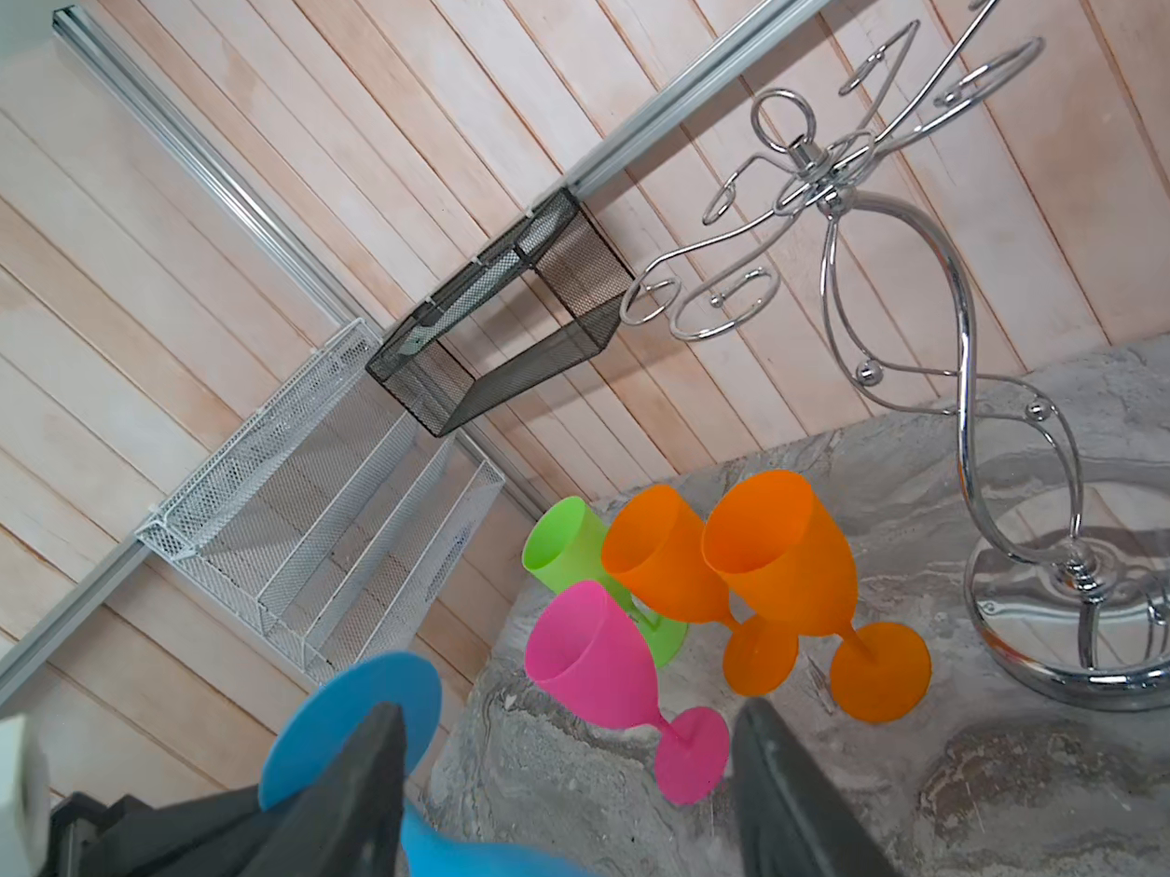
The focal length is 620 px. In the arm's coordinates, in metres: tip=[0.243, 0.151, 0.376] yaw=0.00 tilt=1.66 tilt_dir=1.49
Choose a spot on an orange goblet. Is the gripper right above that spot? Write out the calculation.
Orange goblet: at (768, 513)
Spot straight below the gripper: below the image
Offset right in the image ≈ 0.008 m
Offset up in the image ≈ 0.320 m
Image right, in the arm's axes = (cos(yaw), sin(yaw)) = (cos(0.00), sin(0.00)) = (1.000, 0.000)
Image up, in the arm's axes = (-sin(yaw), cos(yaw)) = (0.000, 1.000)
Move = offset right × image right + offset up × image up = 0.008 × (1.000, 0.000) + 0.320 × (0.000, 1.000) = (0.008, 0.320) m
New position = tip + move = (0.243, 0.151) + (0.008, 0.320) = (0.251, 0.471) m
Length of the move = √(0.008² + 0.320²) = 0.320 m
Lined up (within 0.02 m)? 0.320 ≥ 0.02, so no
